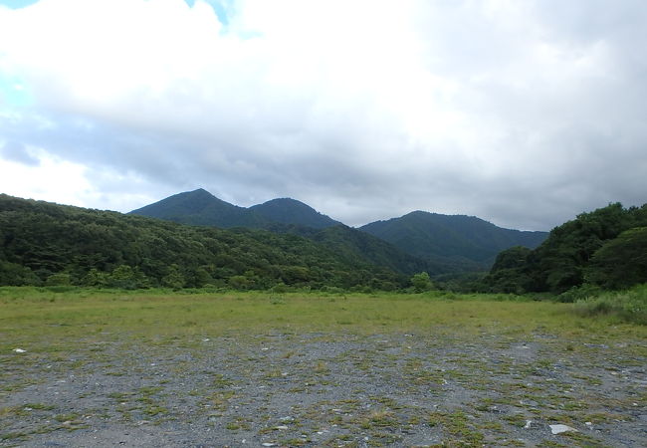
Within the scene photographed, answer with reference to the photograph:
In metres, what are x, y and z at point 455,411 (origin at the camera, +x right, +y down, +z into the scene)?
(2.18, 3.10, 7.16)

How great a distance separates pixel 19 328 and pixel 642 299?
2955 cm

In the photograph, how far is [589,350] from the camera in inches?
513

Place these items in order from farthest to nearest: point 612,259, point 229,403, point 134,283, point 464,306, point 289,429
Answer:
point 134,283
point 612,259
point 464,306
point 229,403
point 289,429

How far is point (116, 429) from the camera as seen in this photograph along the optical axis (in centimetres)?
651

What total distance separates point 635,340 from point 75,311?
27021 mm

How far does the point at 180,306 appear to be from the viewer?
1182 inches

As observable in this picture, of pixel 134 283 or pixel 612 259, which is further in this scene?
pixel 134 283

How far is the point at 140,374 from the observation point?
10227 millimetres

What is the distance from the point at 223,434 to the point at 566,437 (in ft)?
15.8

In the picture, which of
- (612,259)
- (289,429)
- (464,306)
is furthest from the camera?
(612,259)

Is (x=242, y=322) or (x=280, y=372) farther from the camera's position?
(x=242, y=322)

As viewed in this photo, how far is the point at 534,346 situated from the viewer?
14047 mm

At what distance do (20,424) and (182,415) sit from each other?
8.01ft

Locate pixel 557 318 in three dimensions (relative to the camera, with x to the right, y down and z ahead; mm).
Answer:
(12262, 4920, 22641)

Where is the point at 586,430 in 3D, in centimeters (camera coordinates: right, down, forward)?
(382, 300, 628)

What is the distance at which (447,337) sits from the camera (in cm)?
1625

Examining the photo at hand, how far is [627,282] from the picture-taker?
37906 mm

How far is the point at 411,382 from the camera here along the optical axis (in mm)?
9242

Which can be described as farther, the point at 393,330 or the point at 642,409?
the point at 393,330

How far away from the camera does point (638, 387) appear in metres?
8.70

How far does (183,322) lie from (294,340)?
25.9 ft

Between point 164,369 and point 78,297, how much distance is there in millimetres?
28639
